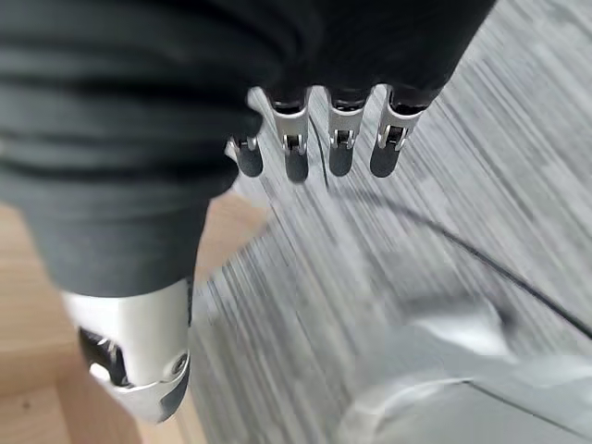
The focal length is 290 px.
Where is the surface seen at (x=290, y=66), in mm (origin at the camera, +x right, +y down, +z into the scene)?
(2, -40, 69)

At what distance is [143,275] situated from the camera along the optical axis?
0.065m

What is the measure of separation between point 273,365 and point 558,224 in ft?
2.126

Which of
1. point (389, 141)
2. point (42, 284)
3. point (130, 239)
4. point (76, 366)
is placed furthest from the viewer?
point (76, 366)

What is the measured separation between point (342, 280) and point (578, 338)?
1.419 feet

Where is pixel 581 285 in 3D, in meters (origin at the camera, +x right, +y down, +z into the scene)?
(0.552, 0.089, 0.534)

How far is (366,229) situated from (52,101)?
0.643 metres

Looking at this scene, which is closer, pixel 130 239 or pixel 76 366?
pixel 130 239

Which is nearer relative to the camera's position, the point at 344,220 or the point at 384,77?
the point at 384,77

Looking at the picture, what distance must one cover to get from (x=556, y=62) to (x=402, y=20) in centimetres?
79.2

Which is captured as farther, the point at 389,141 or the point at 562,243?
the point at 562,243

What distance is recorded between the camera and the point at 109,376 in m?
0.083

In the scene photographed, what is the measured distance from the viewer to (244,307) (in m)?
0.719

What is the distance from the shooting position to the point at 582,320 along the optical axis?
0.525 metres

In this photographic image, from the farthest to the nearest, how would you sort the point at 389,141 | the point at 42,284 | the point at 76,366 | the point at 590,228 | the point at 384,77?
1. the point at 76,366
2. the point at 590,228
3. the point at 42,284
4. the point at 389,141
5. the point at 384,77

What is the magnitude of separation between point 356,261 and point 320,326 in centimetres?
16.8

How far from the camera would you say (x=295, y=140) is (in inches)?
5.94

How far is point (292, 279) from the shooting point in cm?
68.9

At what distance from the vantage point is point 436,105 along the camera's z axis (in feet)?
2.066

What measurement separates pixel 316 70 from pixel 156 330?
0.263ft

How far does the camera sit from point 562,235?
55.3 cm

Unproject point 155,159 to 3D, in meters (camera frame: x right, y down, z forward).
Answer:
(-0.023, -0.014, 0.053)

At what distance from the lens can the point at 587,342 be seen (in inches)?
20.42
